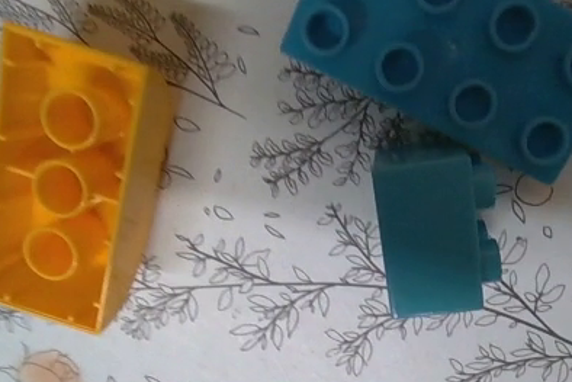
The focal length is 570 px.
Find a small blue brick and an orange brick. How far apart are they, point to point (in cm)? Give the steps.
Small blue brick: pixel (431, 231), depth ≈ 11.1 cm
Orange brick: pixel (63, 193), depth ≈ 12.7 cm
Offset across the image ≈ 8.1 cm
Depth offset = 12.7 - 11.1 = 1.6 cm
Total distance = sqrt(offset across the image^2 + depth offset^2) = sqrt(8.1^2 + 1.6^2) = 8.3 cm
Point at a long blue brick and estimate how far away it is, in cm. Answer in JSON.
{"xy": [456, 38], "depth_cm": 11.0}
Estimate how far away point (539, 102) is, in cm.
11.3
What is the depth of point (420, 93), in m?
0.114
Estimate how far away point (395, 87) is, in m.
0.111
